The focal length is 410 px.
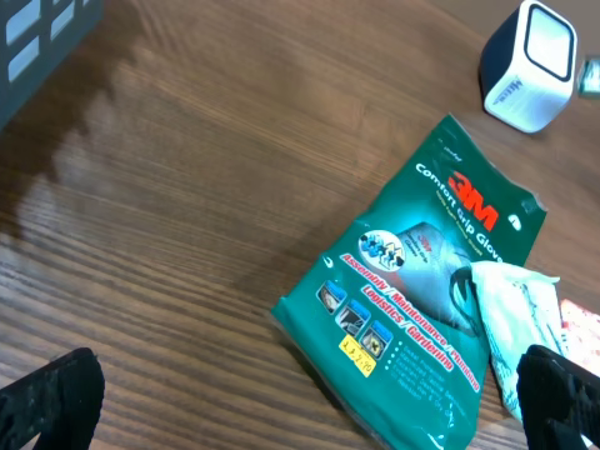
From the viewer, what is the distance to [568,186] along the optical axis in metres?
0.47

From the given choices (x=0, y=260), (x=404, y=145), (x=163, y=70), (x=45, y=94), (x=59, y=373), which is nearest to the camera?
(x=59, y=373)

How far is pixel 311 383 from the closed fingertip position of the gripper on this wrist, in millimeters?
147

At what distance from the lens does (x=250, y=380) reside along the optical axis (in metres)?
0.22

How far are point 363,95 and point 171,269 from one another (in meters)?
0.25

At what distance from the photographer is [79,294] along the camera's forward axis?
20.6 cm

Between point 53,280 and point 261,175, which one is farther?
point 261,175

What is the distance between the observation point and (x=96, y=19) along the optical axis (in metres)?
0.29

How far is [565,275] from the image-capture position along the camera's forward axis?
0.38 m

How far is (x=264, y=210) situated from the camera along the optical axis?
276 mm

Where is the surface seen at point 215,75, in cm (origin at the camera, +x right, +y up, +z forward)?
(-6.6, 11.7, 32.1)

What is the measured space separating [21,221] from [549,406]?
238mm

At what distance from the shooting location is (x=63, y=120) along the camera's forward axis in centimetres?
24.9

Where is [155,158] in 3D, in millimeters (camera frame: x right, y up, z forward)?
(-92, 43, 262)

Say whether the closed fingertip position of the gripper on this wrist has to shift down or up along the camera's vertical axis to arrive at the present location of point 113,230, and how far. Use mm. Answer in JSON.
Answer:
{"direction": "up", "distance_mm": 31}

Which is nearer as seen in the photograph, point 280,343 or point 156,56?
point 280,343

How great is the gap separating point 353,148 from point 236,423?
229 mm

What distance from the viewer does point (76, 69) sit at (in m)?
0.27

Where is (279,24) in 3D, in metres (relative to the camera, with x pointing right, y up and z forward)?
(-0.019, 0.193, 0.390)

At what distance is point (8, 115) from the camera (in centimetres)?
22.5

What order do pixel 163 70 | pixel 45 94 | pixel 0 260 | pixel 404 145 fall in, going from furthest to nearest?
pixel 404 145 > pixel 163 70 > pixel 45 94 > pixel 0 260

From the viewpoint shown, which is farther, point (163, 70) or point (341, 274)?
point (163, 70)

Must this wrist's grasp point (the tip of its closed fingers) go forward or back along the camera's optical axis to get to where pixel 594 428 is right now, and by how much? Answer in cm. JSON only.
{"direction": "back", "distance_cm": 2.8}

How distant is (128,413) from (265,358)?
2.86 inches

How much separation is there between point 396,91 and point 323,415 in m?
0.32

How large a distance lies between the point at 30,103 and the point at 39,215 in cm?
7.8

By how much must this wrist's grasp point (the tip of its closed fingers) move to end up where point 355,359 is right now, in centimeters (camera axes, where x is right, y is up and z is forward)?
(2.7, -3.7, 11.8)
